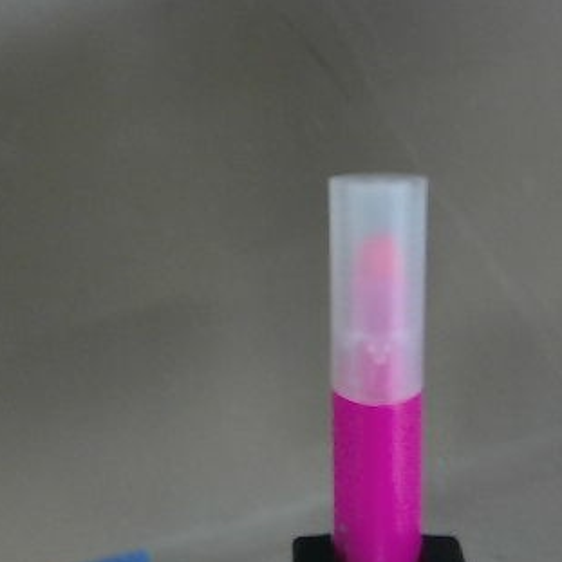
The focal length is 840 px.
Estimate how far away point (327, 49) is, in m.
0.183
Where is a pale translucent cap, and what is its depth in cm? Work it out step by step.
Position in the image: (374, 210)
Edges: (377, 176), (377, 403)
Apparent span = 403 - 176 = 227 px
Real span: about 3.8 cm
Distance from the camera = focal length * real span / apparent span = 840 * 3.8 / 227 = 14.1 cm
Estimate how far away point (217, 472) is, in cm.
20.4
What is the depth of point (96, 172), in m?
0.187
